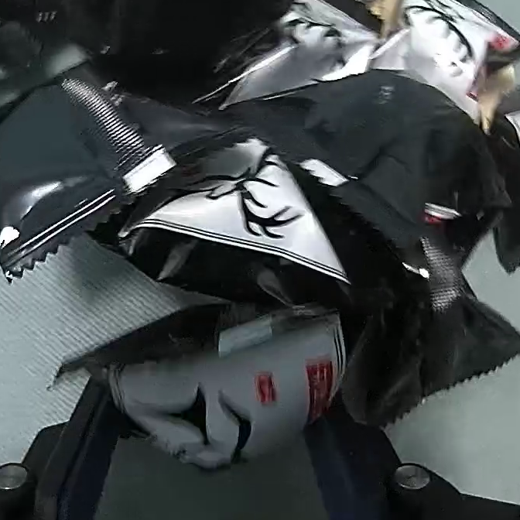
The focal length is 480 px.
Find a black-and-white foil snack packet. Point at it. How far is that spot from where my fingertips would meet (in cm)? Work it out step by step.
Where the fingertips would meet: pixel (212, 384), depth: about 13.1 cm
Black-and-white foil snack packet: pixel (237, 401), depth: about 8.7 cm
Ahead = object depth - fingertip depth = 8.7 - 13.1 = -4.4 cm
Right of the fingertips: about 0.5 cm
Down from the fingertips: about -0.8 cm
Straight-line distance = sqrt(ahead^2 + right^2 + down^2) = sqrt((-4.4)^2 + 0.5^2 + (-0.8)^2) = 4.5 cm
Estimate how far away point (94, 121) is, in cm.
8.0
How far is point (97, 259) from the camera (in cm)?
12.6
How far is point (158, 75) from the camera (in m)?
0.100
